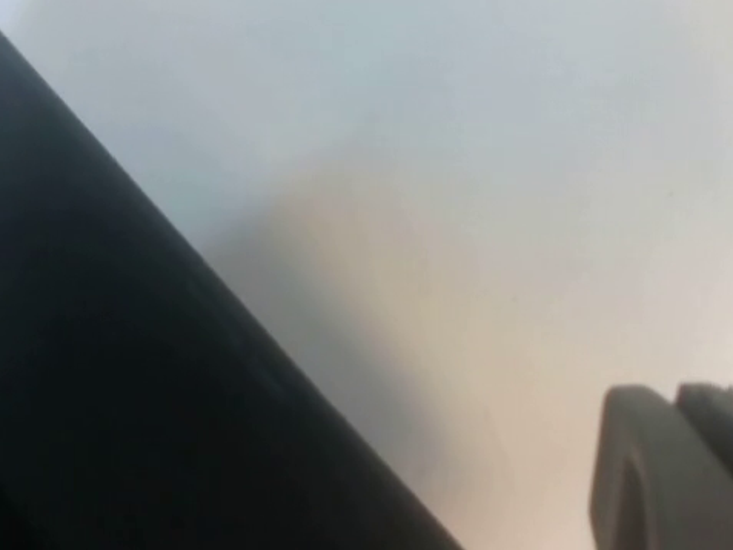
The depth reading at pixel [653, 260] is 20.1 centimeters.
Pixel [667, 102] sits 19.5 centimeters from the camera.
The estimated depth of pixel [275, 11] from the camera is 21.8 centimeters.
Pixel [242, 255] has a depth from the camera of 22.4 centimeters.
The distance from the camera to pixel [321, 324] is 21.9 centimeters.
